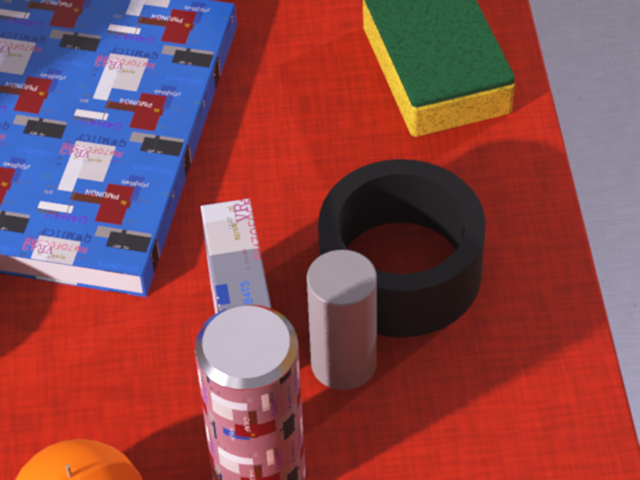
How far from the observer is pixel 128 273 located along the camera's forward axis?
3.594 ft

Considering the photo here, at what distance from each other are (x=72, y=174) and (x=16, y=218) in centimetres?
4.7

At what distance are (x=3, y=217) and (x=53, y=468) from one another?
0.221 meters

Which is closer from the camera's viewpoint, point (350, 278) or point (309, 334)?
point (350, 278)

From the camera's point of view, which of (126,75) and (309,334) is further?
(126,75)

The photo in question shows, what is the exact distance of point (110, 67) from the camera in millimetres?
1200

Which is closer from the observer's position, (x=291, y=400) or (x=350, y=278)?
(x=291, y=400)

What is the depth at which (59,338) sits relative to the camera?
1.094 meters

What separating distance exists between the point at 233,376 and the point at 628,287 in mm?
1387

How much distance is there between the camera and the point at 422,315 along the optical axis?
3.517 feet

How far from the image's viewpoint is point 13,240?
1113mm

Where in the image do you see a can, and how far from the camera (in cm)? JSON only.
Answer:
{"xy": [251, 394], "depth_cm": 91.7}

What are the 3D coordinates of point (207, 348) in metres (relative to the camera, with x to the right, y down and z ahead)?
(-0.058, 0.056, 0.924)

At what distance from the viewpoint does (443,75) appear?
1.170 m

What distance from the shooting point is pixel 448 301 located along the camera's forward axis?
42.20 inches

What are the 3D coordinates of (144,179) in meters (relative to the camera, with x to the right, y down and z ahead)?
(-0.111, -0.038, 1.140)

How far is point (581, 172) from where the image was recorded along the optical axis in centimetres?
234.8

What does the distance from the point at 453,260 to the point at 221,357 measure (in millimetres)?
197
